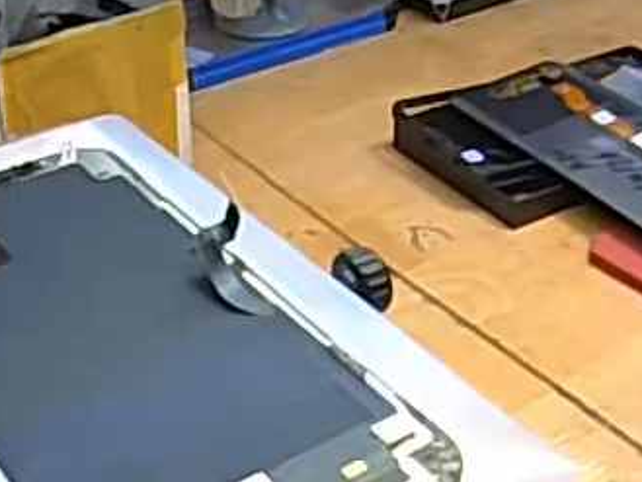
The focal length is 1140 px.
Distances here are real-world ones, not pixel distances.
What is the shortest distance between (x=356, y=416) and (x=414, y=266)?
0.935ft

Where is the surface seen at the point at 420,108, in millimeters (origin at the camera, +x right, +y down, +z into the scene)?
(51, -67, 578)

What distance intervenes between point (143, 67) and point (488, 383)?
0.209m

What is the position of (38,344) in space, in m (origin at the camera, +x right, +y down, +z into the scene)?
(-0.060, 0.022, 0.244)

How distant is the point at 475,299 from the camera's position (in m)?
0.482

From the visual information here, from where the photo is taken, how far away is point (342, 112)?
620 mm

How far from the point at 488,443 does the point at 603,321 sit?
0.267m

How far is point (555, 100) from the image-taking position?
1.892 feet

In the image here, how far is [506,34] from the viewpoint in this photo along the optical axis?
69.8 cm

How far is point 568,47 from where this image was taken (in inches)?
27.00

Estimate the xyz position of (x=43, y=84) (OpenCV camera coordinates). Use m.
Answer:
(-0.118, -0.067, 0.487)

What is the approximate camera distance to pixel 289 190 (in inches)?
21.88

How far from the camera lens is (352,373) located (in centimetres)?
23.4

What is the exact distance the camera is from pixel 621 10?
73.1 centimetres

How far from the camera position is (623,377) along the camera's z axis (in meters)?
0.443

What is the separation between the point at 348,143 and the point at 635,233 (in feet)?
0.526

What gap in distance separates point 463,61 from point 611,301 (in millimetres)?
233
